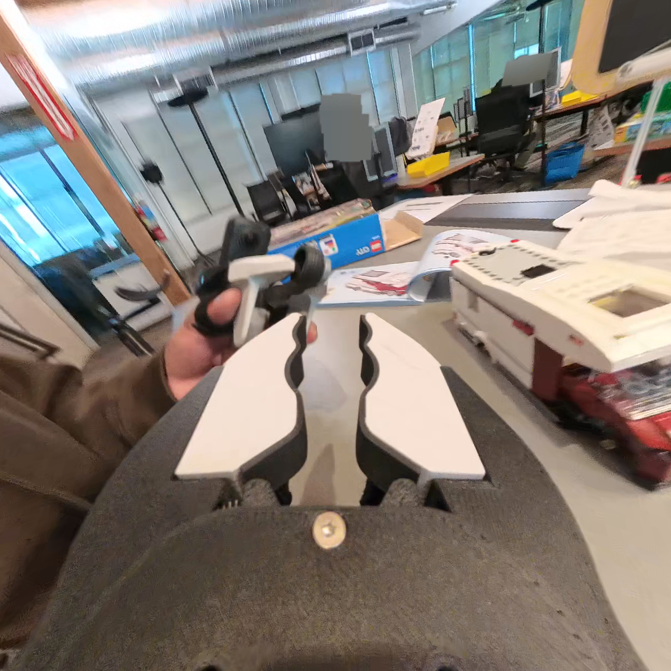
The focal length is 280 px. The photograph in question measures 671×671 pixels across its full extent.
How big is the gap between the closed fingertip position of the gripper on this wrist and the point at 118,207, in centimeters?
300.4

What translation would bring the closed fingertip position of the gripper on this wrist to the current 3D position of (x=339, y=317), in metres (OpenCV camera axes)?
(0.006, -0.017, 0.255)

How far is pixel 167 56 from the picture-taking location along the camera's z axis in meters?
3.688

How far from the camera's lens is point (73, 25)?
9.790ft

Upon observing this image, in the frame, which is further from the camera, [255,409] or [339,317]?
[339,317]

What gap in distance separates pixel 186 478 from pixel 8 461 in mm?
230

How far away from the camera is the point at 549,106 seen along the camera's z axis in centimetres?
321.6

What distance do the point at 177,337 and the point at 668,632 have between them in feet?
1.039

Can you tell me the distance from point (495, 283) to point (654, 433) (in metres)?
0.116

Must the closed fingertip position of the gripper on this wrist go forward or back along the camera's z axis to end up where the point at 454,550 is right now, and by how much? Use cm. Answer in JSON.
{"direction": "back", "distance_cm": 9.7}

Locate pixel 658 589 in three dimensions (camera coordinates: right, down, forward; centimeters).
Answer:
(13.4, 10.6, 11.7)

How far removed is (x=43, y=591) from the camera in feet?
0.534

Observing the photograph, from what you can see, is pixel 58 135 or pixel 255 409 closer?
pixel 255 409

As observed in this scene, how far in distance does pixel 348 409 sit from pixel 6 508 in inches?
8.99

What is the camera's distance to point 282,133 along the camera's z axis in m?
4.736

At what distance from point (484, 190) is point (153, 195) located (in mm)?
5277

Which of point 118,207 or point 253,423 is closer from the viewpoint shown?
point 253,423

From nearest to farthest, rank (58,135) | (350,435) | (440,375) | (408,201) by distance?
(440,375)
(350,435)
(408,201)
(58,135)

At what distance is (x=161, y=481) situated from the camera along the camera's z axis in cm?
6.1

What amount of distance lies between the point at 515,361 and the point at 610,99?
4592mm

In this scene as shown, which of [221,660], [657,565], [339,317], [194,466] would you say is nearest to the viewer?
[221,660]

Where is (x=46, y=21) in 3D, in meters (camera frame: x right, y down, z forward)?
(-2.976, -3.231, 2.900)

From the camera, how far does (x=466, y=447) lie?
68 millimetres

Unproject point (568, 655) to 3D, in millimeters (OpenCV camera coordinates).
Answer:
(31, 43, 38)

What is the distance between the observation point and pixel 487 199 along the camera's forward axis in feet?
2.060

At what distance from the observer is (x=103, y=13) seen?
3.044m

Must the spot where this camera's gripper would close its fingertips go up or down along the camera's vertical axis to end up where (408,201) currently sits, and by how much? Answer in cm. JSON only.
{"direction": "up", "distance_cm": 39.7}
